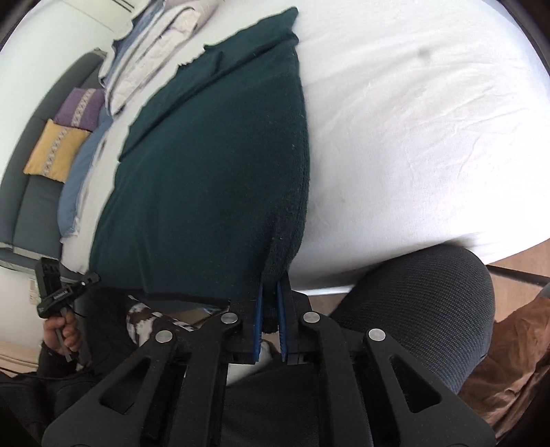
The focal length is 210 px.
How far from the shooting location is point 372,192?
13.0 cm

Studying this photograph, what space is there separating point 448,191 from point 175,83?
0.55m

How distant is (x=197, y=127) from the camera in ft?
0.81

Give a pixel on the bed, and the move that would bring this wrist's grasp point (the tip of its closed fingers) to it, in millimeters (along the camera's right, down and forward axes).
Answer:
[413, 120], offset (108, -114, -11)

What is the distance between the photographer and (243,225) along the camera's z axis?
16.6 cm

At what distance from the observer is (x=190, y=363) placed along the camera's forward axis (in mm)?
52

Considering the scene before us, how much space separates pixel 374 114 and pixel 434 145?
0.05m

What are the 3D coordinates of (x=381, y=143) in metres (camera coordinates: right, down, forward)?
(0.083, -0.059, 0.131)

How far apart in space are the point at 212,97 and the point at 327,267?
26.7cm

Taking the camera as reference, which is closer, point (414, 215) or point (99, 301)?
point (414, 215)

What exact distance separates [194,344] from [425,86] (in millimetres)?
234

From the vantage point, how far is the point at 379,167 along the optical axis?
13.0cm

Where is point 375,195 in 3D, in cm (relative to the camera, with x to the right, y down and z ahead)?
(7.3, -1.9, 12.9)

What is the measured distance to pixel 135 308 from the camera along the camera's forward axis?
36.8 centimetres

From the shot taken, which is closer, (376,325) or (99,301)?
(376,325)

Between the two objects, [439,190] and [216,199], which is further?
[216,199]

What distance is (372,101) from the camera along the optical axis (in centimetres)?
14.1

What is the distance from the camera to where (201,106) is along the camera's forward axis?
0.27m
